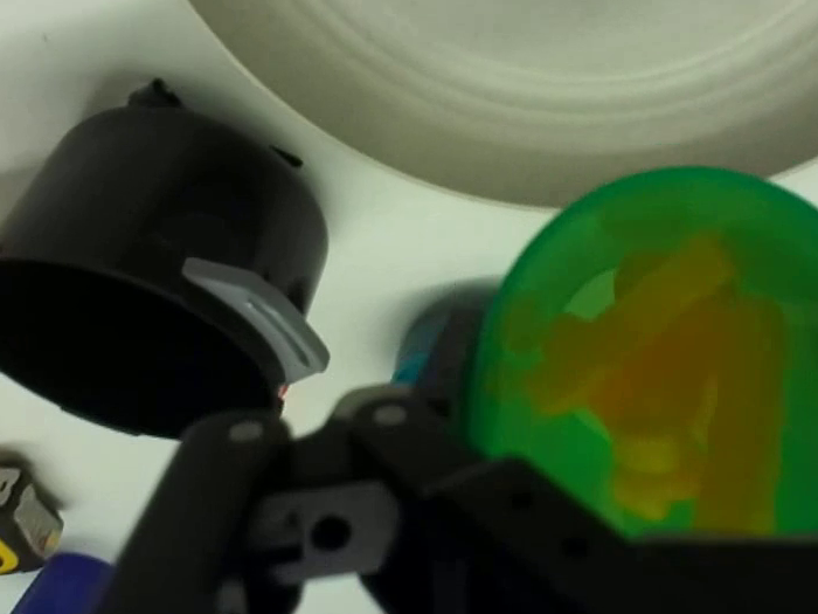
> Let's figure out how wide the black pot at (158, 204) is.
10.4 centimeters
> What's the depth to the black pot at (158, 204)?
26.6 centimeters
